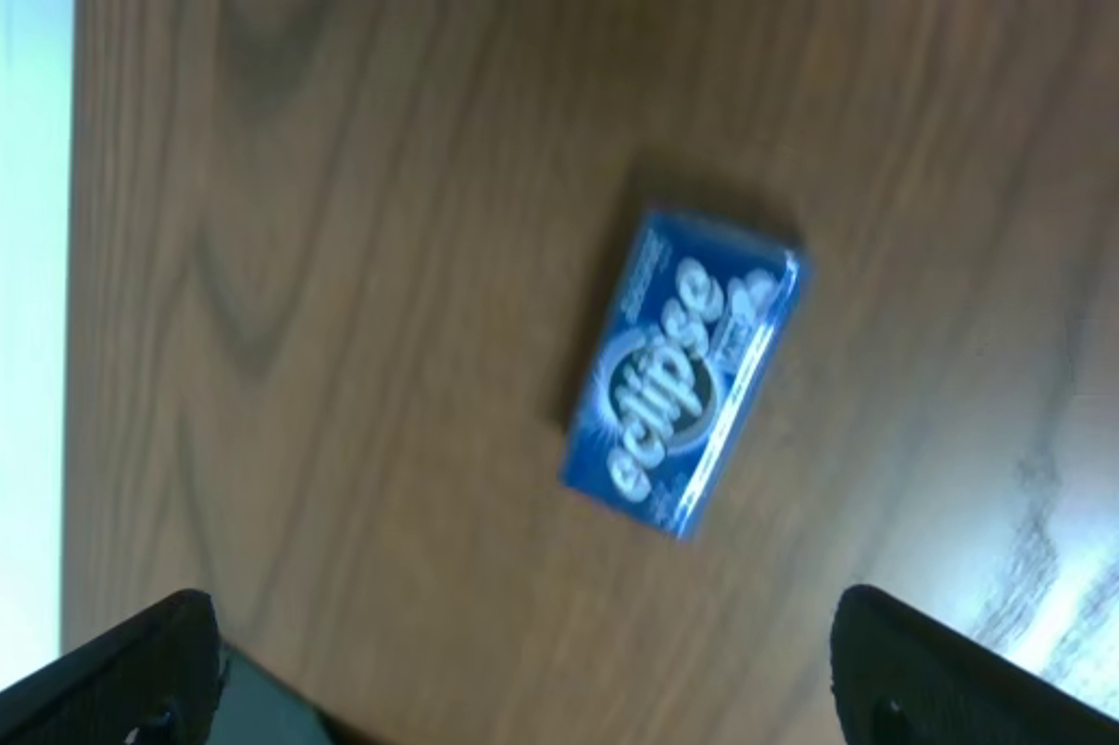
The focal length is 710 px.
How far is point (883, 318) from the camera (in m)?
0.168
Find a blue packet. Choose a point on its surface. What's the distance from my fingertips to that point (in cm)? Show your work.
Where the fingertips would meet: at (513, 646), depth ≈ 9.5 cm
Blue packet: at (711, 279), depth ≈ 16.0 cm
Ahead = object depth - fingertip depth = 16.0 - 9.5 = 6.5 cm
Right of the fingertips ≈ 4.5 cm
Down from the fingertips ≈ -5.9 cm
Total distance = √(ahead² + right² + down²) = √(6.5² + 4.5² + (-5.9)²) = 9.9 cm
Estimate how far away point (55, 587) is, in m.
0.347
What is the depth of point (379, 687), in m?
0.274
